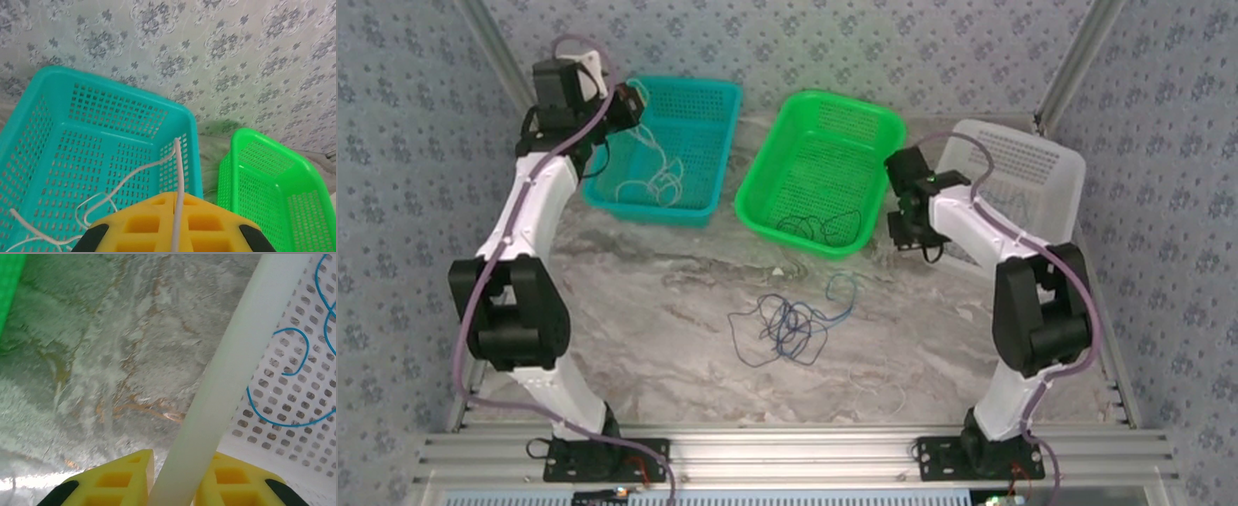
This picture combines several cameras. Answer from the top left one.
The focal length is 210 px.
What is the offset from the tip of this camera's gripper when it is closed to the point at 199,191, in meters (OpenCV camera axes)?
(0.041, 0.061, 0.208)

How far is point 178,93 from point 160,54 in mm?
100

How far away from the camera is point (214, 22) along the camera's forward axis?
28.3cm

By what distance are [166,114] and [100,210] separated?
0.196 metres

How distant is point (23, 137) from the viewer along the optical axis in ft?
0.835

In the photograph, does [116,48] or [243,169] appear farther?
[243,169]

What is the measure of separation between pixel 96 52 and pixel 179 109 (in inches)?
6.54

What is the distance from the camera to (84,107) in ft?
1.173

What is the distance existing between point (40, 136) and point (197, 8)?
0.936 feet

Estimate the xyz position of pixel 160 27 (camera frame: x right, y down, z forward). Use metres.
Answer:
(-0.014, -0.135, 0.281)

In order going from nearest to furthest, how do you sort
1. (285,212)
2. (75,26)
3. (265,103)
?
(75,26), (265,103), (285,212)

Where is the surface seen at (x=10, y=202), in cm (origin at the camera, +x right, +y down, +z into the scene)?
(-19.2, 9.1, 24.4)

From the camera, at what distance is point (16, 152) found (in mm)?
241

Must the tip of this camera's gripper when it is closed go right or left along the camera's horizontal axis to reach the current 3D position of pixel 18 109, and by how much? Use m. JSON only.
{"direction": "left", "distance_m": 0.187}

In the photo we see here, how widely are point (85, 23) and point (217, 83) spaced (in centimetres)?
23.9

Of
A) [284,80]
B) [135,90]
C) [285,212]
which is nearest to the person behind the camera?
[135,90]

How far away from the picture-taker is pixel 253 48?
329mm

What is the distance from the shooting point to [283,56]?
0.351 m

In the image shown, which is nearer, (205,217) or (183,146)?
(205,217)

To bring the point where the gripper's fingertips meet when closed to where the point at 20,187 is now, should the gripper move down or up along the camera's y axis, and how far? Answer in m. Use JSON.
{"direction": "down", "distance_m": 0.044}

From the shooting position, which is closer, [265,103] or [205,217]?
[205,217]

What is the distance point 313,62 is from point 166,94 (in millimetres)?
275

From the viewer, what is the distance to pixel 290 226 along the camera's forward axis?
468 millimetres

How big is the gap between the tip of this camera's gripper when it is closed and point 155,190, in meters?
0.301

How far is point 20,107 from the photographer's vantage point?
0.827 feet

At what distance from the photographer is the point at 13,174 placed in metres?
0.241

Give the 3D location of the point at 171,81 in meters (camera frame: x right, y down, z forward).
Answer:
(0.002, -0.081, 0.369)
